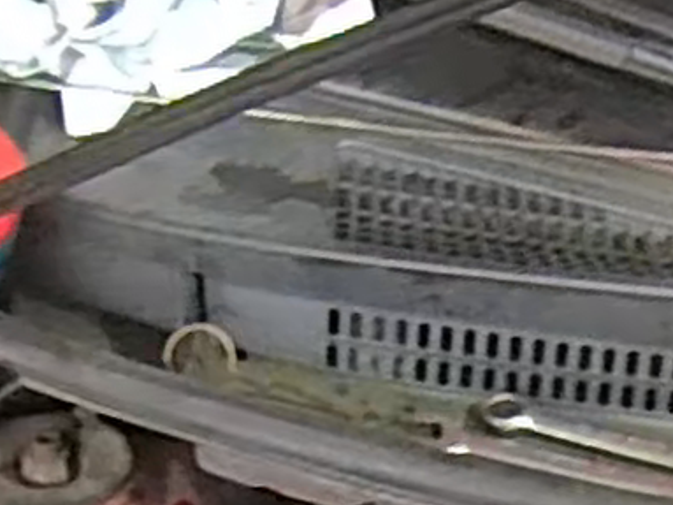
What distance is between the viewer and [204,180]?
1.817ft

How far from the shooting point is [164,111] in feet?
1.851

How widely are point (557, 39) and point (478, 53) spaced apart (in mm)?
36

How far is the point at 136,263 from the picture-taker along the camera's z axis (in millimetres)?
547

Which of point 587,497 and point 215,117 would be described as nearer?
point 587,497

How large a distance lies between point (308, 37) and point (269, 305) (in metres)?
0.138

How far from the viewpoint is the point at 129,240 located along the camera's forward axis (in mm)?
541

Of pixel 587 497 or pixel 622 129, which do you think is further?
pixel 622 129

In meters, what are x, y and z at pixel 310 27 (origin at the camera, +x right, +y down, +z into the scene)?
(-0.012, -0.101, 0.595)

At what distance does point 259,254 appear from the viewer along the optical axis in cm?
52.0

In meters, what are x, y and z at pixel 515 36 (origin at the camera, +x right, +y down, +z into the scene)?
(0.082, -0.098, 0.598)

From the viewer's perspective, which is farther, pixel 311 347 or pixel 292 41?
pixel 292 41

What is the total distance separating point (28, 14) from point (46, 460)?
0.614 feet

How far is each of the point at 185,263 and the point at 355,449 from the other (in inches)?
4.64

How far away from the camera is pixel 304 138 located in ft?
1.888

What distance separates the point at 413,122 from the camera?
23.00 inches

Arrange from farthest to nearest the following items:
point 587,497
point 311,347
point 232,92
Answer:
1. point 232,92
2. point 311,347
3. point 587,497

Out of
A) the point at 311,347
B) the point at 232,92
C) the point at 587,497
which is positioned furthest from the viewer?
the point at 232,92

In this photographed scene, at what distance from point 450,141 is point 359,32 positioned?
2.72 inches

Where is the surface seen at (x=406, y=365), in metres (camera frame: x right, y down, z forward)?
(0.028, 0.045, 0.520)

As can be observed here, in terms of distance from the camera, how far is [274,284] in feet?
1.715

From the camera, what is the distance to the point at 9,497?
52.7 cm
